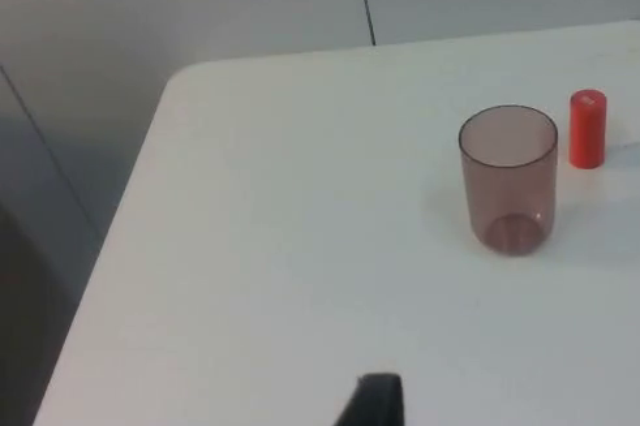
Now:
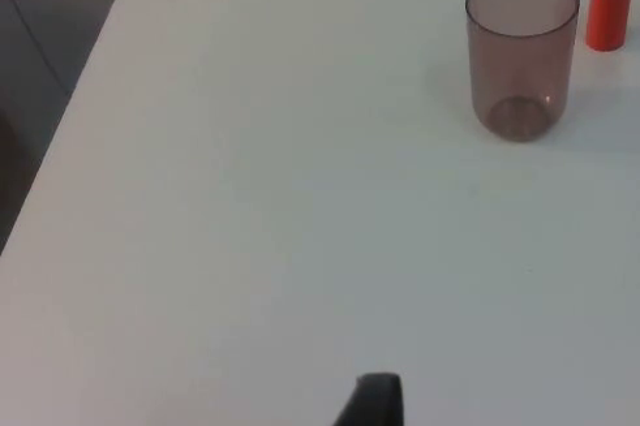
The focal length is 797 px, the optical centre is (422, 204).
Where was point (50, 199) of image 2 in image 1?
[90, 333]
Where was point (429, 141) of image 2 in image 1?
[433, 259]
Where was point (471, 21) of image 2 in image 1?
[464, 154]
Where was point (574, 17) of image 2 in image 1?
[554, 147]
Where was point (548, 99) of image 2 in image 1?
[538, 216]
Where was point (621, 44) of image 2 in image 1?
[601, 162]
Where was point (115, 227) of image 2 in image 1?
[150, 356]
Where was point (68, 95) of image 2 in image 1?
[93, 228]
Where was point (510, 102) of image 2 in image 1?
[504, 222]
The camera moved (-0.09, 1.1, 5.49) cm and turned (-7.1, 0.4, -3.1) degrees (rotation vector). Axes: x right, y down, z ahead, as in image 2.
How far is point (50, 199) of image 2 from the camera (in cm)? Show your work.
Same point in image 1: (90, 333)
Lens distortion: small
With the camera's turn undone = (90, 333) rotated by (7.1, -0.4, 3.1) degrees = (83, 215)
Disparity in x = 83 - 50 = 33 px
Pixels from centre = 83 - 422 = -339 px
Depth = (focal length * move right - pixels from centre * move ahead) / disparity = (797 * (-0.09) - (-339) * 5.49) / 33 = (-71.73 - (-1861.11)) / 33 = 1789.38 / 33 = 54.2 cm
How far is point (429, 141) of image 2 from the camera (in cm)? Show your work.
Same point in image 1: (433, 259)
Lens distortion: small
With the camera's turn undone = (433, 259) rotated by (7.1, -0.4, 3.1) degrees = (427, 161)
Disparity in y = 161 - 141 = 20 px
Pixels from centre = 161 - 204 = -43 px
Depth = (focal length * move down - pixels from centre * move ahead) / disparity = (797 * 1.1 - (-43) * 5.49) / 20 = (876.7 - (-236.07)) / 20 = 1112.77 / 20 = 55.6 cm
